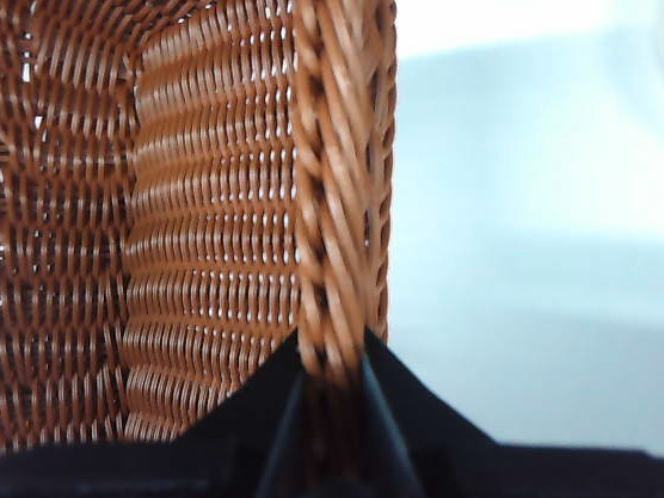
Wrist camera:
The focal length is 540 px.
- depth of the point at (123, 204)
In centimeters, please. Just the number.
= 25.4
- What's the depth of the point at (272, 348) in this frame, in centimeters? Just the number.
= 19.3
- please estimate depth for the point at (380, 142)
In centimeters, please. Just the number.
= 12.1
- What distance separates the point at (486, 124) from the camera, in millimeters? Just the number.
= 338
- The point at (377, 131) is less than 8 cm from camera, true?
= no
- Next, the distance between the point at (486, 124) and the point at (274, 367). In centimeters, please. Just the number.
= 27.6
